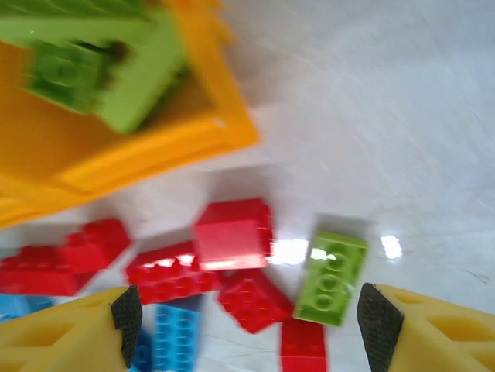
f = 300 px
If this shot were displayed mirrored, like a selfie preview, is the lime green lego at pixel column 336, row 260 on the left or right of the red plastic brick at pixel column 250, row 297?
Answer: left
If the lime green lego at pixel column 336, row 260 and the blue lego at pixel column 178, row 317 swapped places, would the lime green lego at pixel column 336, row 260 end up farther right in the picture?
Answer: no
